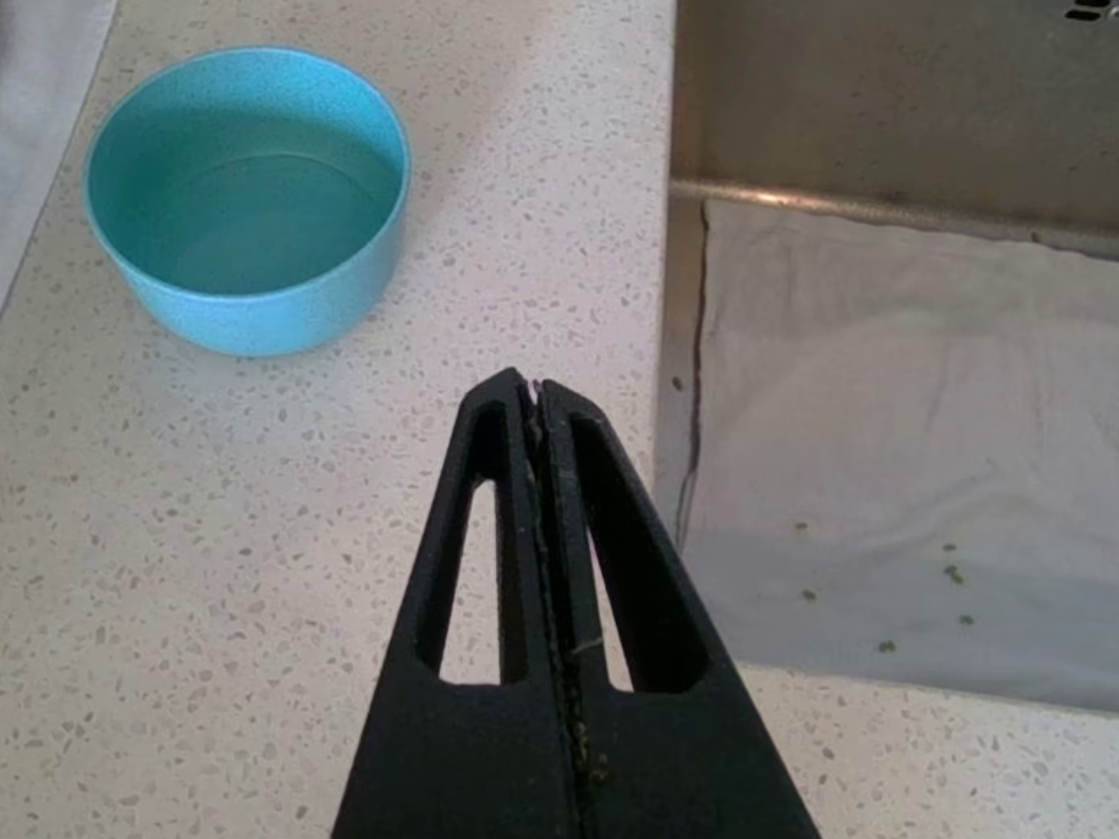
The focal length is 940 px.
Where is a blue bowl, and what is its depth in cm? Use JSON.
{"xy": [244, 201], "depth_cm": 35.5}
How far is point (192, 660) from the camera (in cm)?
30.0
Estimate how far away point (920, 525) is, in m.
0.522
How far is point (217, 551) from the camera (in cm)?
31.4
